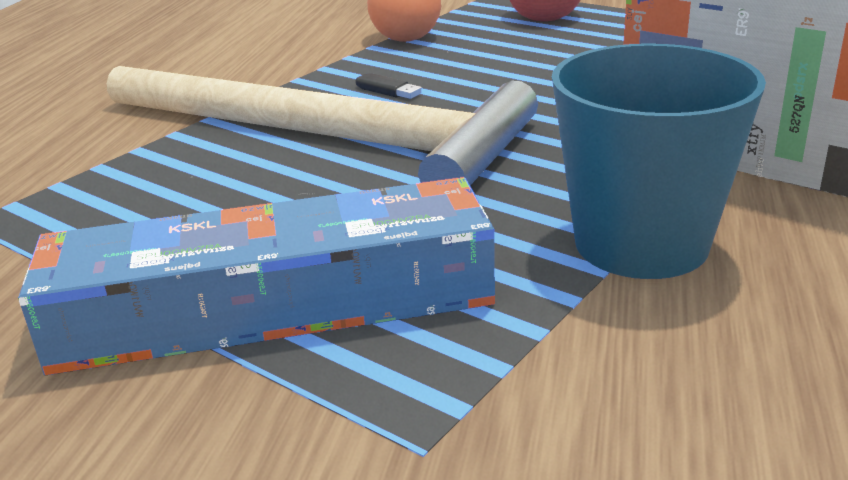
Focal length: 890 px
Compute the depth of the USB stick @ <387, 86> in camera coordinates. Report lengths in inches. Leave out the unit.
23

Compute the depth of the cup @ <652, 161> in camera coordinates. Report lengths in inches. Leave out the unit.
14

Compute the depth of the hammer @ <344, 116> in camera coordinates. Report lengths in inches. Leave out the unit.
20

